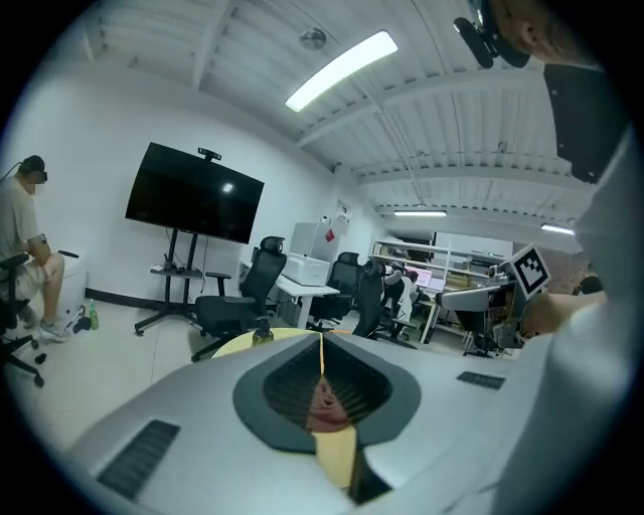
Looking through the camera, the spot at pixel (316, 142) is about 9.8 feet away.
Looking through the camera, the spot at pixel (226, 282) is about 7.2 feet away.
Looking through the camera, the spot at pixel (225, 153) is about 6.2 feet away.
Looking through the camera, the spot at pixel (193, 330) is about 4.5 feet away.
